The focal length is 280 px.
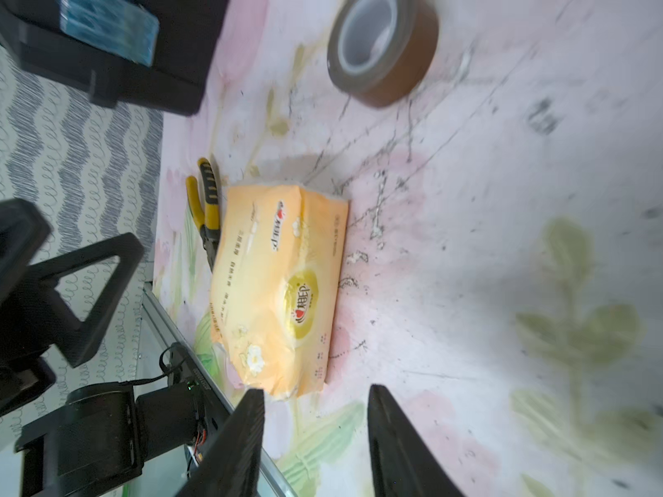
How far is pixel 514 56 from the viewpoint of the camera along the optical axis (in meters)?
0.126

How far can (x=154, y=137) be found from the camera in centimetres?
49.6

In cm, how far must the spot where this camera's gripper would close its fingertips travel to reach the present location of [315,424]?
13.7

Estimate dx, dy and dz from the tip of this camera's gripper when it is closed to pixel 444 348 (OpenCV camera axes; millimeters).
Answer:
(63, -2, 52)

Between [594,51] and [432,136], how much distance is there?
6.2 centimetres

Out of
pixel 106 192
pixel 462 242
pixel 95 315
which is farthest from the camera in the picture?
pixel 106 192

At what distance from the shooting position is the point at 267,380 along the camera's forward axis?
17.4 cm

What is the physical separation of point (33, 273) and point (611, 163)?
0.949 feet

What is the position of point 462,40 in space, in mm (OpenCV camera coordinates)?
(64, -96, 140)

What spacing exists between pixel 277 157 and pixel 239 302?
0.124 metres

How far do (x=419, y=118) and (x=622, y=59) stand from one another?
0.245 ft

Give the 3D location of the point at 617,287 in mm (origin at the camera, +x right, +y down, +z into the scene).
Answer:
(102, 13, 107)

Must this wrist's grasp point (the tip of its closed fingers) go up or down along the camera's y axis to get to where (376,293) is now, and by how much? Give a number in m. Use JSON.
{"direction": "up", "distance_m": 0.023}

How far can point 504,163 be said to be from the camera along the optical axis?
12.9 centimetres

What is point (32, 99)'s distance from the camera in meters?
0.374

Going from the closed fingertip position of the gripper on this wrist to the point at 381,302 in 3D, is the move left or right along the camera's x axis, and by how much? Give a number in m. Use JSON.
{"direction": "right", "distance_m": 0.036}

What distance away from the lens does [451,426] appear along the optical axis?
14.6cm

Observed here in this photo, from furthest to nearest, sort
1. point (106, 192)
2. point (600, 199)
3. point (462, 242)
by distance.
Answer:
point (106, 192)
point (462, 242)
point (600, 199)

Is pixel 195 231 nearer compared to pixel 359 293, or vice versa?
pixel 359 293

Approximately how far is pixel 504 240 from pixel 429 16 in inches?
4.27

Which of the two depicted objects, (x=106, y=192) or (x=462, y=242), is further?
(x=106, y=192)

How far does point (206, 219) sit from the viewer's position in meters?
0.307

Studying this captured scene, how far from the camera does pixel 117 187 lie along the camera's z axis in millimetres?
471

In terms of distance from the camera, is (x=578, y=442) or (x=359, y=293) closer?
(x=578, y=442)

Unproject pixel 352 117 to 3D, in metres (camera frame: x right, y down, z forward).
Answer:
(0.014, -0.082, 0.186)

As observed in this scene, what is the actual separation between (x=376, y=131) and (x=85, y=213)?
52.9 centimetres

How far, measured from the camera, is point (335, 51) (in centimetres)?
16.2
